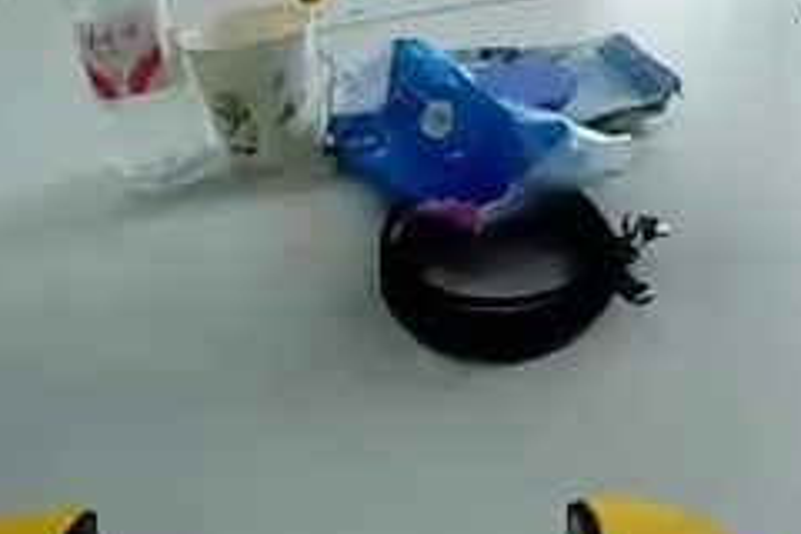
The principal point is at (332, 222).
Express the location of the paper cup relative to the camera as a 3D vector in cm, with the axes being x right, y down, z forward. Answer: -4.0, -7.5, 36.0
